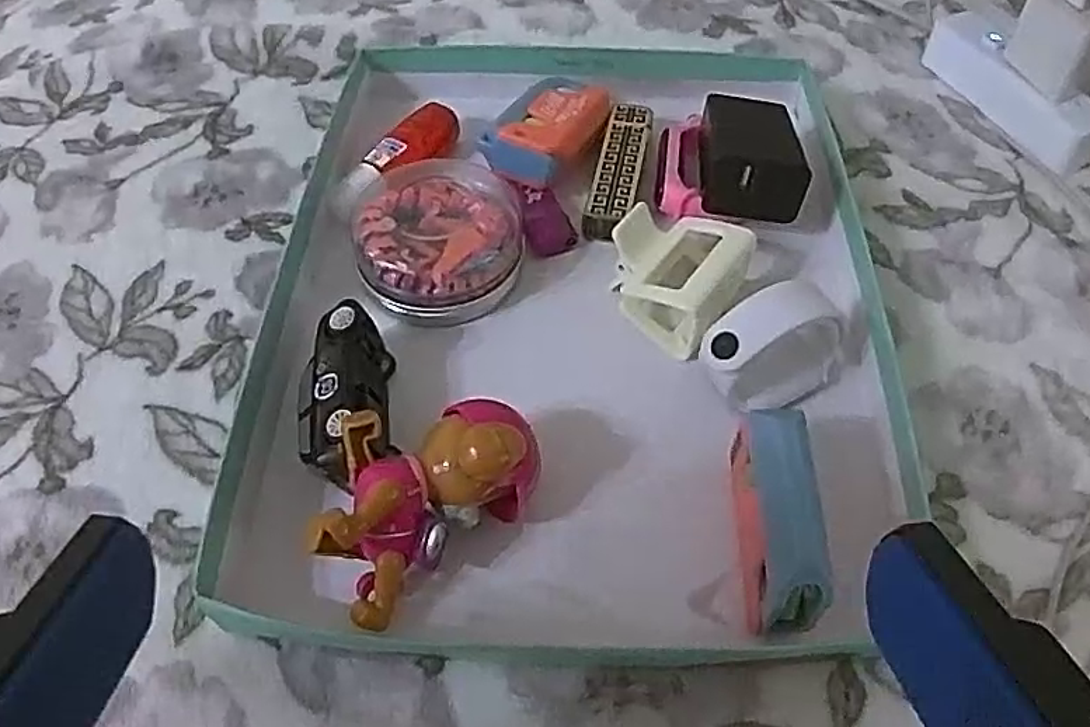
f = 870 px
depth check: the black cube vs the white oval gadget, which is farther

black cube

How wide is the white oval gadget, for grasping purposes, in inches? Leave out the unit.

1.9

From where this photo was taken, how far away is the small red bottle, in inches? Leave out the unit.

15.4

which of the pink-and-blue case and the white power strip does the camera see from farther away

white power strip

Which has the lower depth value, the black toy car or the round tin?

black toy car

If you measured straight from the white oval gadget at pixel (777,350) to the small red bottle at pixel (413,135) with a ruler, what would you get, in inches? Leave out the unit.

7.7

